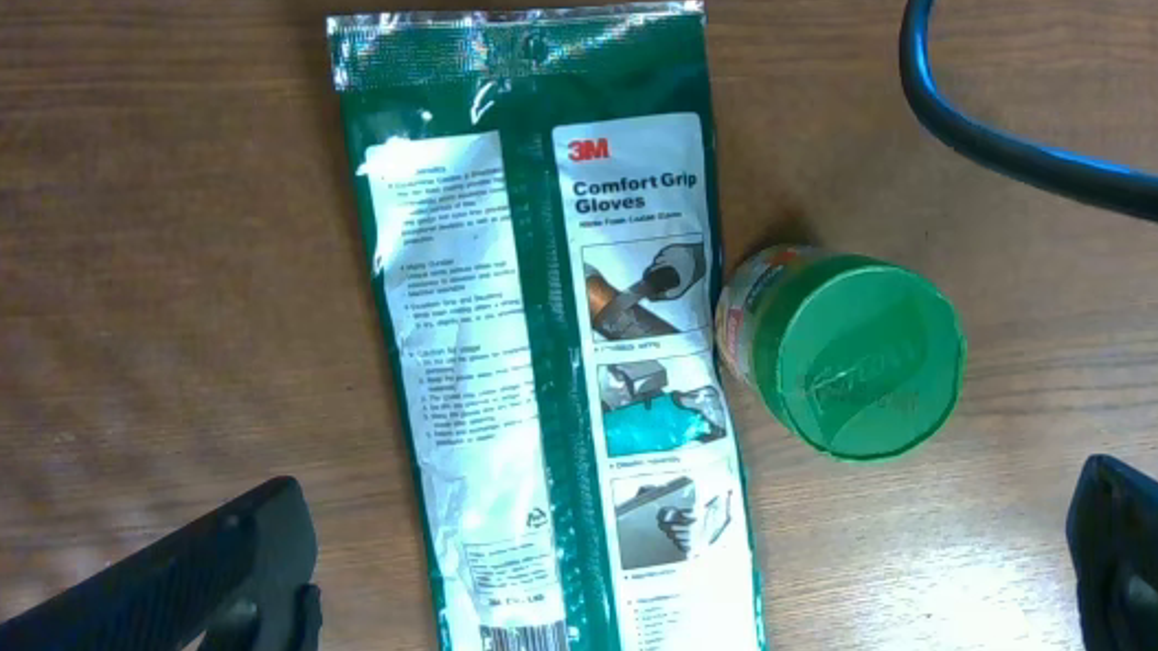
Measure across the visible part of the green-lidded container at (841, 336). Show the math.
True span ≈ 6.1 cm
Edge pixels: (807, 442), (868, 259)
Span in the image = √((868 − 807)² + (442 − 259)²) = 193 px
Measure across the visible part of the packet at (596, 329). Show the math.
True span ≈ 12.4 cm
Edge pixels: (390, 350), (708, 318)
Span in the image = √((708 − 390)² + (350 − 318)²) = 320 px
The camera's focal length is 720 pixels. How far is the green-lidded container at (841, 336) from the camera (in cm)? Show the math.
Distance from the camera = focal length × true span ÷ span in the image = 720 × 6.1 ÷ 193 = 22.8 cm
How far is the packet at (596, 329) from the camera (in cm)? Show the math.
Distance from the camera = focal length × true span ÷ span in the image = 720 × 12.4 ÷ 320 = 27.9 cm
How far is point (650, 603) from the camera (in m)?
0.295
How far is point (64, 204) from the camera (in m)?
0.258
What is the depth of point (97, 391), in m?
0.266
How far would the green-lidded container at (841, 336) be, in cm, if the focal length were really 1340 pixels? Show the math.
Distance from the camera = focal length × true span ÷ span in the image = 1340 × 6.1 ÷ 193 = 42.4 cm
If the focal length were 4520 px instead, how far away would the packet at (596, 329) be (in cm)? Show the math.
Distance from the camera = focal length × true span ÷ span in the image = 4520 × 12.4 ÷ 320 = 175.2 cm
